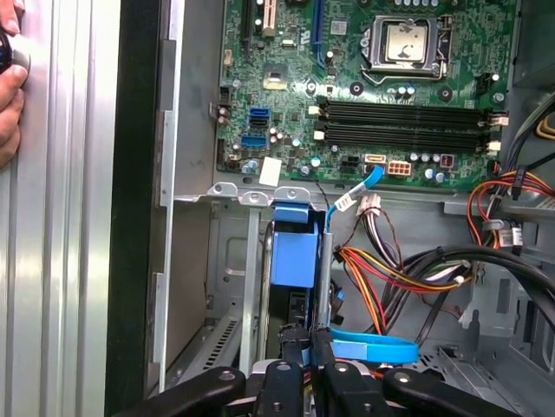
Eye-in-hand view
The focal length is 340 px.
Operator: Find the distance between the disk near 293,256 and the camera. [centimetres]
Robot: approx. 17.0 centimetres
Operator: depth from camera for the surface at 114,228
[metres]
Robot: approx. 0.159 metres
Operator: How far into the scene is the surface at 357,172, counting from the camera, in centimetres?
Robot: approx. 30.3 centimetres
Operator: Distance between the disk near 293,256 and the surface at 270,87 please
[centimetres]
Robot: approx. 19.0 centimetres
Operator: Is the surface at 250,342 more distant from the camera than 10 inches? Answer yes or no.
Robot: no
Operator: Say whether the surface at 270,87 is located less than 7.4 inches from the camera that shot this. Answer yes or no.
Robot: no
